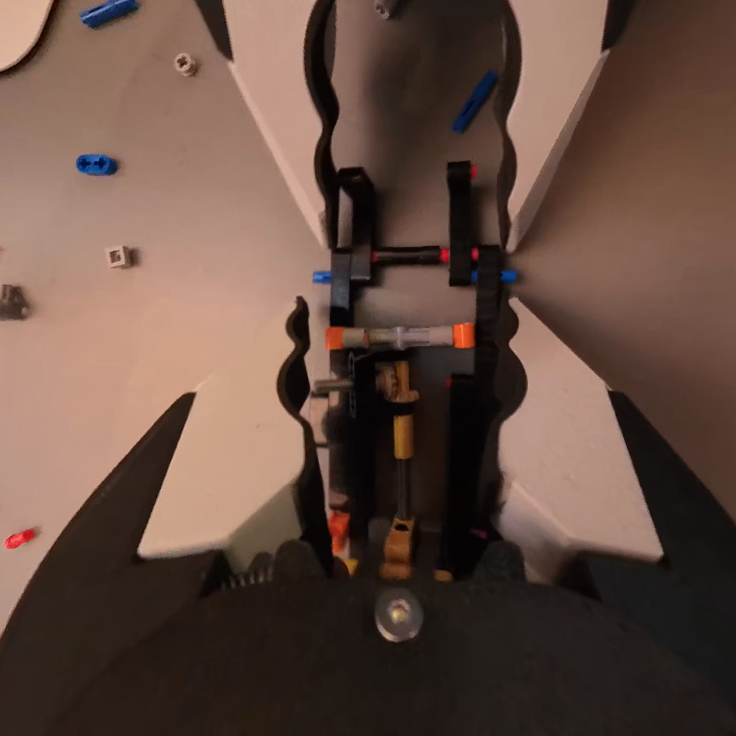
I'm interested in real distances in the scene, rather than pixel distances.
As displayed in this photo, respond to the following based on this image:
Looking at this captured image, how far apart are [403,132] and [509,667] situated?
0.163 metres

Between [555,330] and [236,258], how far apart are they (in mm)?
132

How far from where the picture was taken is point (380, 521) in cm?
15.8

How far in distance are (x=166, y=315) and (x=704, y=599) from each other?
18.8cm

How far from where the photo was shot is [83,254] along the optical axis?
0.181 meters

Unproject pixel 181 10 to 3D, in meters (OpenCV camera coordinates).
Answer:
(-0.077, -0.150, 0.162)

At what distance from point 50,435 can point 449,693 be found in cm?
20.9

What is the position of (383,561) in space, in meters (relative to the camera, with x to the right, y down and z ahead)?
(0.007, 0.071, 0.151)

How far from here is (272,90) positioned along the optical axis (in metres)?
0.100

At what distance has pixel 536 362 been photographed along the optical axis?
0.096 metres

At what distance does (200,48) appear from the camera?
0.162 m

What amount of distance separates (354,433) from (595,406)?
86mm

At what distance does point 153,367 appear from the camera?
0.587ft

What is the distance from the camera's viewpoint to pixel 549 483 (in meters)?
0.068

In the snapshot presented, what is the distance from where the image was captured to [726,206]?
12.7 cm

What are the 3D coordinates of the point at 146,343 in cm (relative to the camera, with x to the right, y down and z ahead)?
(-9.4, -1.2, 17.8)

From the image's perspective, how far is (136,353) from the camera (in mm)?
180

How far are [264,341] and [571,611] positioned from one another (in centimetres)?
8.9
